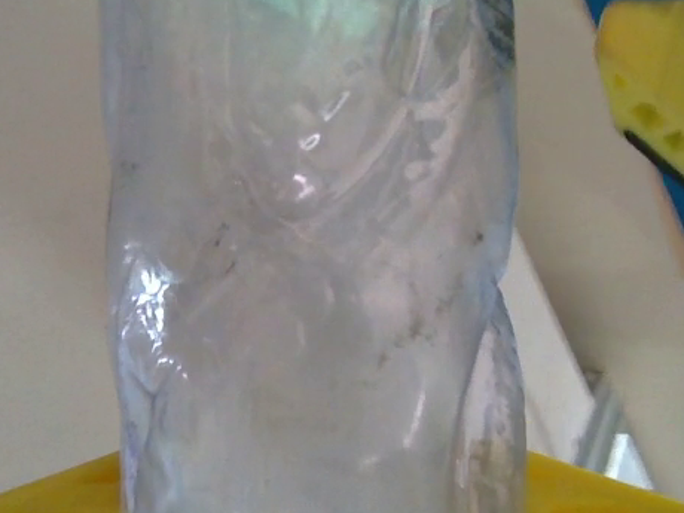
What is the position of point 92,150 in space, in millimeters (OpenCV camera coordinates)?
(-113, -48, 258)

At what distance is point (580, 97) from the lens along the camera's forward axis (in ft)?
1.93

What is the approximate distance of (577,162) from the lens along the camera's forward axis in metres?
0.61

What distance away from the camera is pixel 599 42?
164 millimetres

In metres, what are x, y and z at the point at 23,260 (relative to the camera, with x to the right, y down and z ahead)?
(-0.125, 0.002, 0.220)

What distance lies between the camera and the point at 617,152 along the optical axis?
1.933 ft

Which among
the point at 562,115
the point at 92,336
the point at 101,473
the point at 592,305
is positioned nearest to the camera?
the point at 101,473

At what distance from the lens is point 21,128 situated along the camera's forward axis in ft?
0.77

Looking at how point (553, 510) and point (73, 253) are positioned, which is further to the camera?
point (73, 253)

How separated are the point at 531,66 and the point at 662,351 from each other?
328 millimetres

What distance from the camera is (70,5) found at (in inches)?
10.70

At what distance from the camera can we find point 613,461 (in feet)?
2.00

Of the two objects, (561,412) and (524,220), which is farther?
(524,220)

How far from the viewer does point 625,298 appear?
24.87 inches

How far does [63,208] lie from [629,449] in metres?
0.64

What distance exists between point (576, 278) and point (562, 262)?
0.02 meters

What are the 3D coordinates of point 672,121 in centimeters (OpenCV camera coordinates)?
(9.2, -3.8, 16.7)

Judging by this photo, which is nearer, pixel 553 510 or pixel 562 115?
pixel 553 510

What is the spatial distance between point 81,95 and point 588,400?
554mm

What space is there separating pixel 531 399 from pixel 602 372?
0.658ft

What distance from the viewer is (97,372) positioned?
0.23 m

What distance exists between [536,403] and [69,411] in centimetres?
41.1

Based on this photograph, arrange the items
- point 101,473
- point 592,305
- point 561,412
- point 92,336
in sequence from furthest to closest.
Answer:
point 592,305 > point 561,412 > point 92,336 > point 101,473
